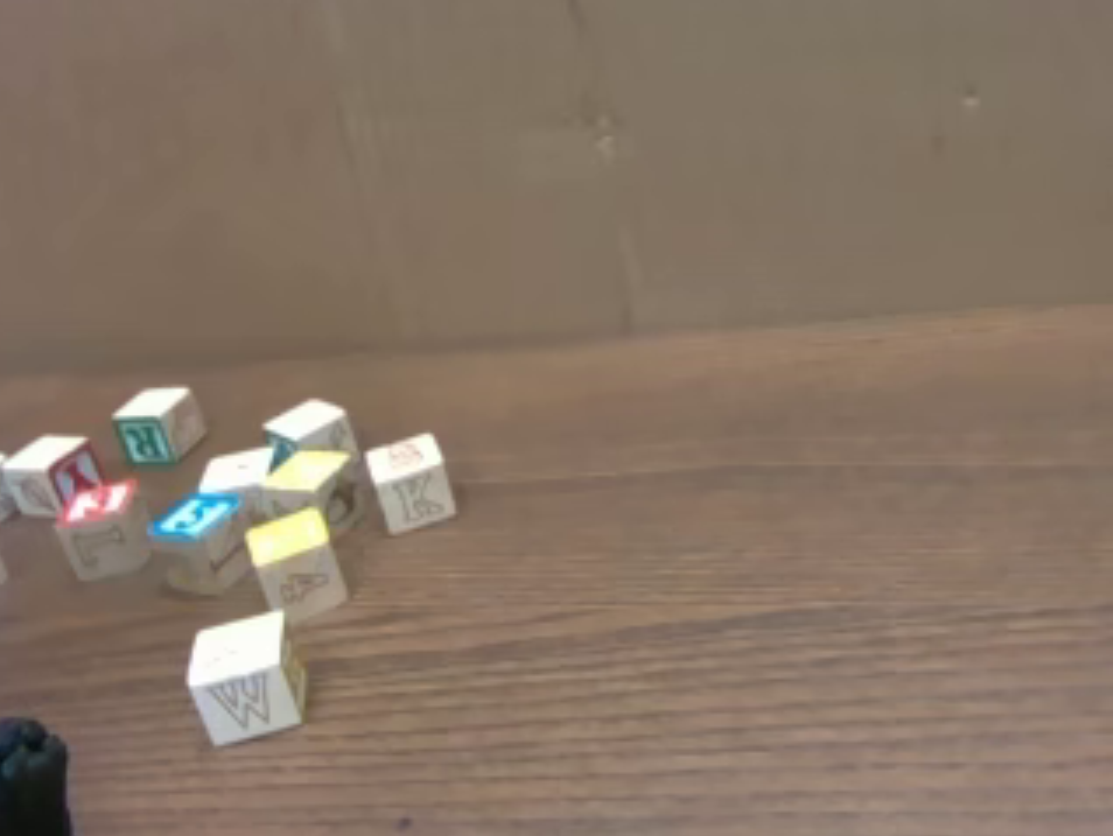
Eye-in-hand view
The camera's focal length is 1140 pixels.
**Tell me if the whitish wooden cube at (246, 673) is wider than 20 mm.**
yep

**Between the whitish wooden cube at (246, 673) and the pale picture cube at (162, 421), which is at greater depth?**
the pale picture cube

